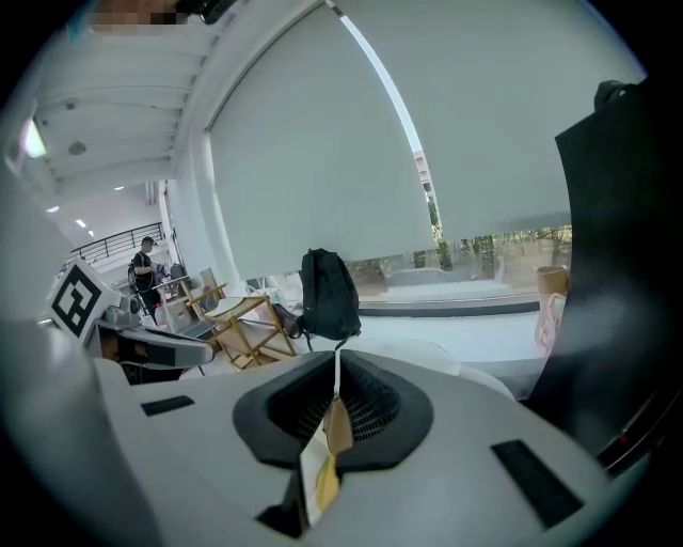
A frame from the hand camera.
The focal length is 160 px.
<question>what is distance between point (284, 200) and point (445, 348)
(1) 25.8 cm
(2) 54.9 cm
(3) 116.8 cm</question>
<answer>(3)</answer>
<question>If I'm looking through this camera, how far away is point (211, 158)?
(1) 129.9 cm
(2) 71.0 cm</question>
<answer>(1)</answer>
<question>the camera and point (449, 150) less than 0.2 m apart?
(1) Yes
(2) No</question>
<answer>(2)</answer>
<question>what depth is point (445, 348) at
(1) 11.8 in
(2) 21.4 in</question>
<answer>(2)</answer>
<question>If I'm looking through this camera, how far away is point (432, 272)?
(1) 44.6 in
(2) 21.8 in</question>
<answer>(1)</answer>
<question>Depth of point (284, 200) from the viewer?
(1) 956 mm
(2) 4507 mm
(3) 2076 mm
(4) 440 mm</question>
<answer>(1)</answer>
